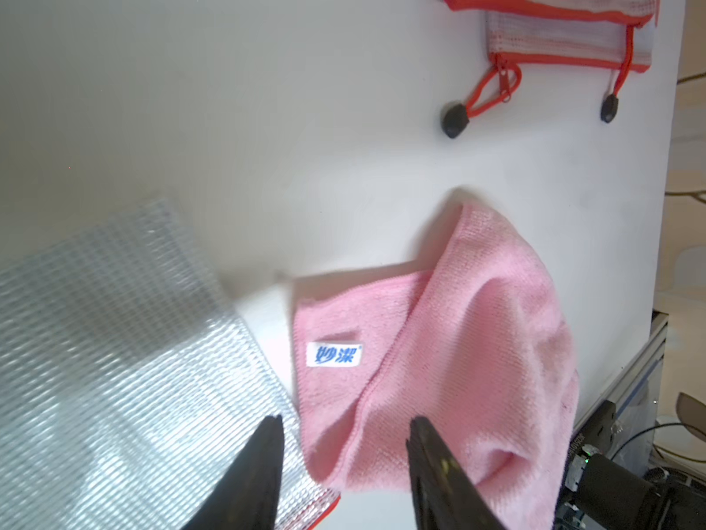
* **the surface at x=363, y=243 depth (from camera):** 15.5 cm
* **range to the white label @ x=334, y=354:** 15.2 cm
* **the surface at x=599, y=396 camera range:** 37.8 cm
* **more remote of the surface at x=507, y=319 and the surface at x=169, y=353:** the surface at x=507, y=319
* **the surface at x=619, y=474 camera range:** 31.2 cm
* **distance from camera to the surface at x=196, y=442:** 12.7 cm
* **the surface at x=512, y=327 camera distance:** 15.9 cm
